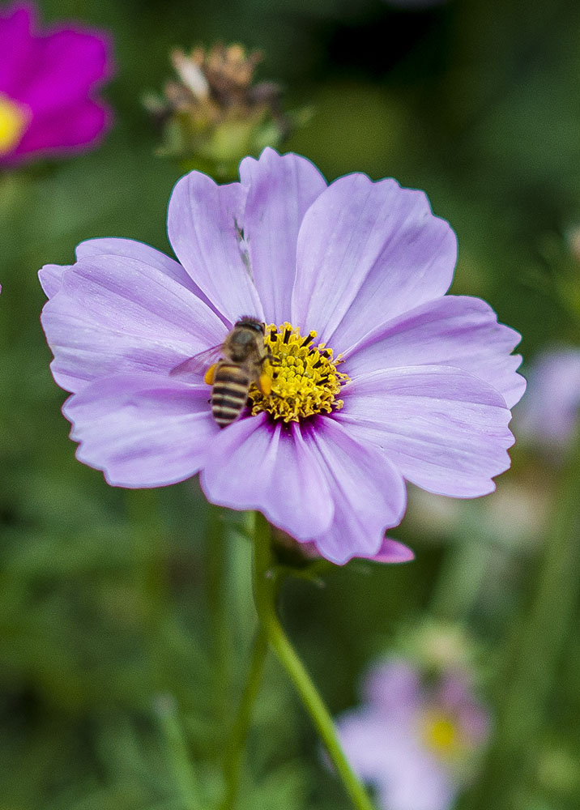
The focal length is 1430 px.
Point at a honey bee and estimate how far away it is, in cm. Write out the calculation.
Location: (232, 368)
Endpoints: (211, 413), (257, 318)
Size in pixels = sqrt((257 - 211)^2 + (413 - 318)^2) = 106 px
Real size: about 1.2 cm
Distance = focal length * real size / size in pixels = 1430 * 1.2 / 106 = 16.2 cm
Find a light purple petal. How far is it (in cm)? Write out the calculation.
Location: (124, 320)
Endpoints: (43, 325), (216, 317)
Size in pixels = sqrt((216 - 43)^2 + (325 - 317)^2) = 173 px
Real size: about 1.9 cm
Distance = focal length * real size / size in pixels = 1430 * 1.9 / 173 = 15.7 cm
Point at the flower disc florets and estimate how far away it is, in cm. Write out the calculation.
Location: (298, 377)
Endpoints: (294, 326), (302, 418)
Size in pixels = sqrt((302 - 294)^2 + (418 - 326)^2) = 92 px
Real size: about 1.1 cm
Distance = focal length * real size / size in pixels = 1430 * 1.1 / 92 = 17.1 cm
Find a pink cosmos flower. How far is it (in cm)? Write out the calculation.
Location: (326, 353)
Endpoints: (47, 304), (517, 398)
Size in pixels = sqrt((517 - 47)^2 + (398 - 304)^2) = 479 px
Real size: about 5.5 cm
Distance = focal length * real size / size in pixels = 1430 * 5.5 / 479 = 16.4 cm
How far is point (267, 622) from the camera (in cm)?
15.5
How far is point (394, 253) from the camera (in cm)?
17.4
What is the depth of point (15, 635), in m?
0.264
